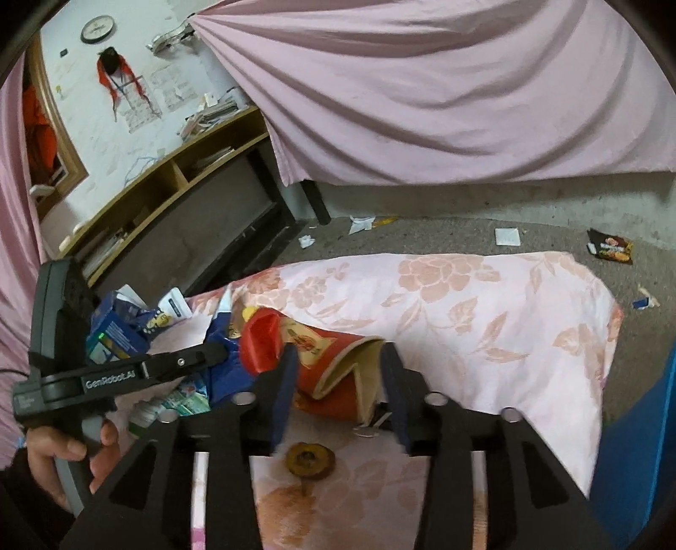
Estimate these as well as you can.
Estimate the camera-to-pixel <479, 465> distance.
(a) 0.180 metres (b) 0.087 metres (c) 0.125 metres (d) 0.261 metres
b
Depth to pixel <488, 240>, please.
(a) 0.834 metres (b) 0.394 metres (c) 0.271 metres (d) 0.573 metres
a
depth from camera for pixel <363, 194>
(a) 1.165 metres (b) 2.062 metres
a
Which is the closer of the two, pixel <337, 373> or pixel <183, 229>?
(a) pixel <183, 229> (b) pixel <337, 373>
b
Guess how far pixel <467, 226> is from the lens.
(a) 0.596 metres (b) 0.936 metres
b
